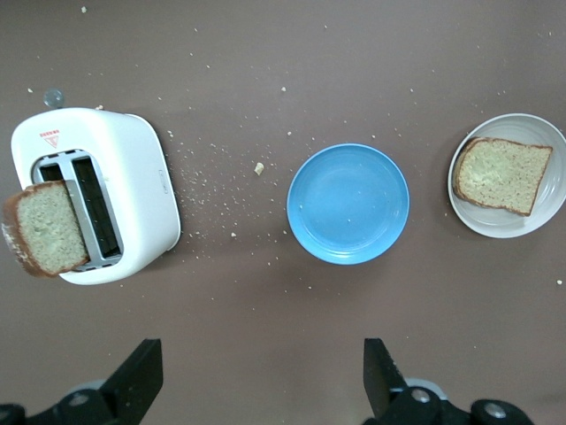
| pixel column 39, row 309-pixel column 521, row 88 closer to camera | pixel column 521, row 88 |
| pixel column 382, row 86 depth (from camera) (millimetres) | 537 |
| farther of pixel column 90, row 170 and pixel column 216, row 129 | pixel column 216, row 129 |
